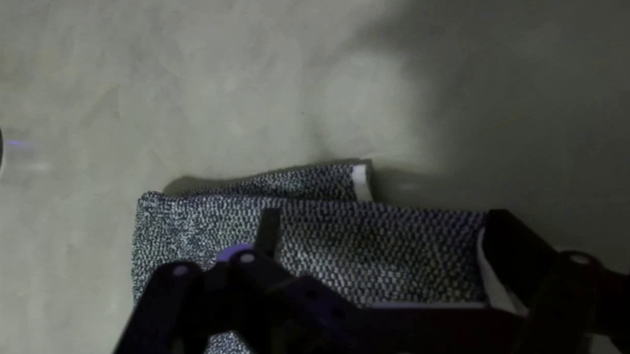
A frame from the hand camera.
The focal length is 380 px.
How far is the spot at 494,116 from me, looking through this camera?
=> 178 mm.
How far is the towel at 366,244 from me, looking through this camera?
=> 177 mm.
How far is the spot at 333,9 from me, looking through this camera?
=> 230 mm.
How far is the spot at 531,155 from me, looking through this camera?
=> 169 mm.
